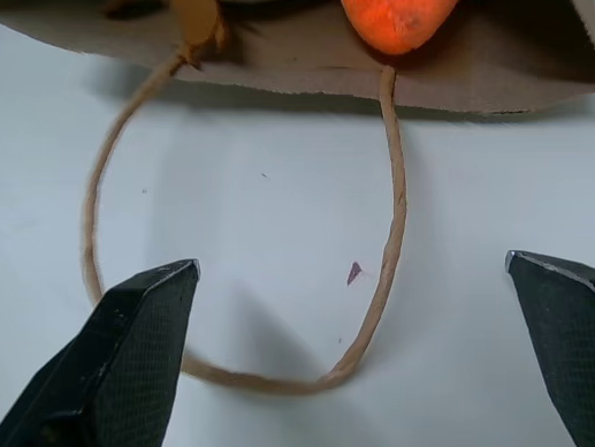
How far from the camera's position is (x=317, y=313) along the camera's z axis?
11.9 cm

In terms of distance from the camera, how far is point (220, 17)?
0.519 ft

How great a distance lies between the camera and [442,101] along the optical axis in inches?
5.69

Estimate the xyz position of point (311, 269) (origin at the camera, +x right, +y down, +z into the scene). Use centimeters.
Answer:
(0.4, 1.3, 12.7)

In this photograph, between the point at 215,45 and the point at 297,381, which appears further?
the point at 215,45

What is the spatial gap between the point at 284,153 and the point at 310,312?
5.5 centimetres

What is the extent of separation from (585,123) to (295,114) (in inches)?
3.54

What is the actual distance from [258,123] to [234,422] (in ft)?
0.31

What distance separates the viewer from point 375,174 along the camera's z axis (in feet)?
0.45

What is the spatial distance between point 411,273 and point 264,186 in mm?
56

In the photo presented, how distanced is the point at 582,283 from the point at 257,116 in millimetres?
115

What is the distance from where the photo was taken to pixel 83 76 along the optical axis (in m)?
0.18

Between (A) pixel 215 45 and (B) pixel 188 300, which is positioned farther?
(A) pixel 215 45

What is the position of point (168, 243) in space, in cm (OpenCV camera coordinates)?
(-4.0, 0.6, 14.2)

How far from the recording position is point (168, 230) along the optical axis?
0.14 metres

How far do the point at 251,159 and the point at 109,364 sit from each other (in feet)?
0.32

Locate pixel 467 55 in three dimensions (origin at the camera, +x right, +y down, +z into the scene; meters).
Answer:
(0.059, -0.058, 0.154)

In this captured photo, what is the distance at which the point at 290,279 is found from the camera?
0.13 meters

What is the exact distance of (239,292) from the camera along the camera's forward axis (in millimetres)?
128

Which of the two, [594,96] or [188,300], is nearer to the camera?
[188,300]

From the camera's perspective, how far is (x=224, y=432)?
10.6cm
